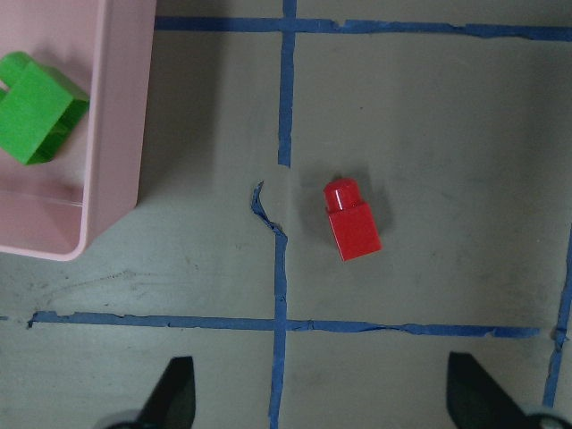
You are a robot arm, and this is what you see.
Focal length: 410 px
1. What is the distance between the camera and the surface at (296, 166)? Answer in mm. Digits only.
327
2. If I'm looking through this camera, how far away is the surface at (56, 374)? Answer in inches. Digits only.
14.2
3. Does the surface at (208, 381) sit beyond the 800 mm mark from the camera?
No
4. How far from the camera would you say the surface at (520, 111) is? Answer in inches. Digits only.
12.5
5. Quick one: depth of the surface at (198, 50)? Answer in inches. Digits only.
12.3
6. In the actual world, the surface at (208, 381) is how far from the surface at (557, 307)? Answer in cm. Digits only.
30.4
